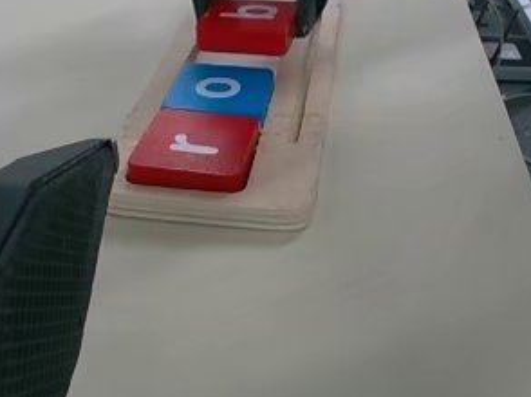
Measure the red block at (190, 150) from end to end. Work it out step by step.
Actual size ≈ 3.1 cm
Opposite edges: (138, 145), (253, 156)
Apparent size = sqrt((253 - 138)^2 + (156 - 145)^2) = 116 px
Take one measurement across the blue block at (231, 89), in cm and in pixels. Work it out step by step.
Actual size ≈ 3.1 cm
Opposite edges: (175, 81), (272, 96)
Apparent size = sqrt((272 - 175)^2 + (96 - 81)^2) = 98 px
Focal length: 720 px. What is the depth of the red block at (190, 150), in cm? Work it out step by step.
Depth = focal length * actual size / apparent size = 720 * 3.1 / 116 = 19.2 cm
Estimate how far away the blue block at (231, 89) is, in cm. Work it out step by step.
Depth = focal length * actual size / apparent size = 720 * 3.1 / 98 = 22.8 cm
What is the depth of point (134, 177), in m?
0.186
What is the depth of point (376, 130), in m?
0.224
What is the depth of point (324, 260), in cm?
17.3
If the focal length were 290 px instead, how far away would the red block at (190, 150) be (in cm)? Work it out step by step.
Depth = focal length * actual size / apparent size = 290 * 3.1 / 116 = 7.8 cm
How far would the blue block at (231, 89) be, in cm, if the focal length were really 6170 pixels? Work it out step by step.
Depth = focal length * actual size / apparent size = 6170 * 3.1 / 98 = 195.2 cm
